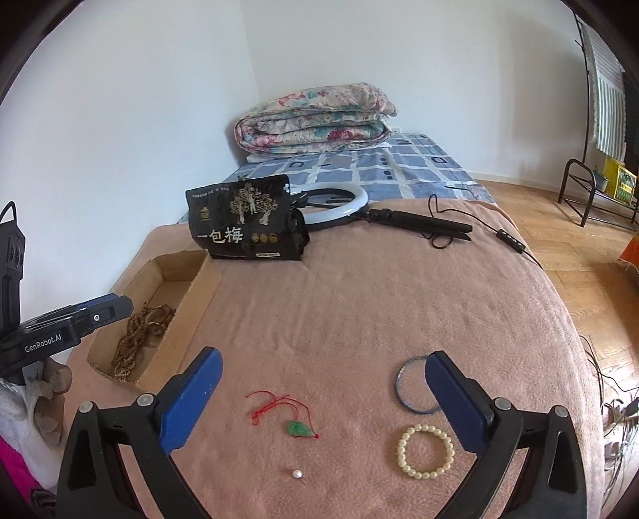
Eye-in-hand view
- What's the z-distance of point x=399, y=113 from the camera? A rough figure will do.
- Roughly 48in from the viewpoint.
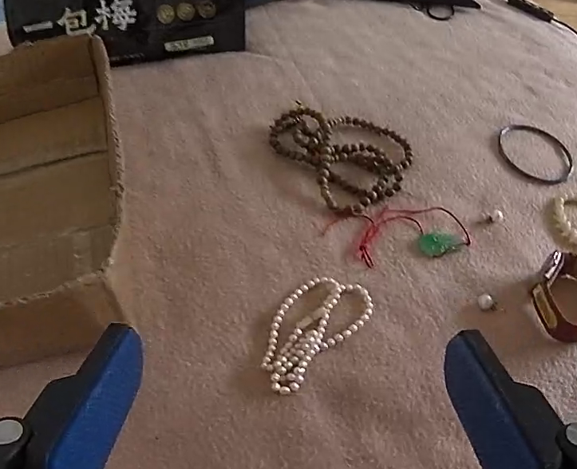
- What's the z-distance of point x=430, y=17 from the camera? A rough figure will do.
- Roughly 21in from the viewpoint.
